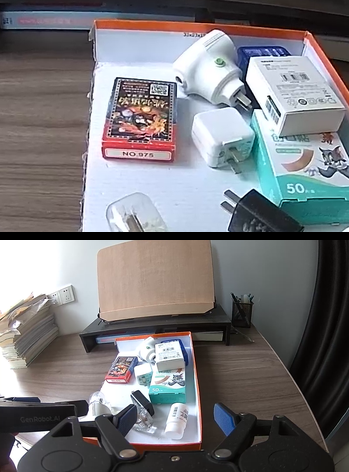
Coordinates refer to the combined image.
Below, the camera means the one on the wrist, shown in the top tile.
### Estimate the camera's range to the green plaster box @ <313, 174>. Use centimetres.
29.8 cm

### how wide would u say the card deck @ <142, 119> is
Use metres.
0.057 m

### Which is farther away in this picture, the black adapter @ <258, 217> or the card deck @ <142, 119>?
The card deck

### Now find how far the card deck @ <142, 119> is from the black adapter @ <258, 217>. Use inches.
5.2 in

